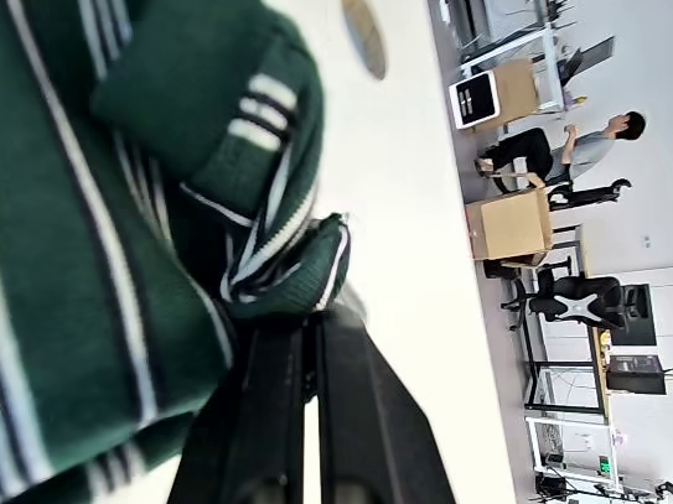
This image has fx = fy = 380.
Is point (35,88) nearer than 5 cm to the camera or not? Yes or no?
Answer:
no
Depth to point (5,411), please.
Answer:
7.2 cm
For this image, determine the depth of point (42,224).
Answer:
7.8 cm
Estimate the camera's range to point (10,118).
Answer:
8.2 cm
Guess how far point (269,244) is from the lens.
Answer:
8.0 cm
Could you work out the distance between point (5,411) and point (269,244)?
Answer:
6.3 cm
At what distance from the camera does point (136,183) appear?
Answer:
8.6 cm
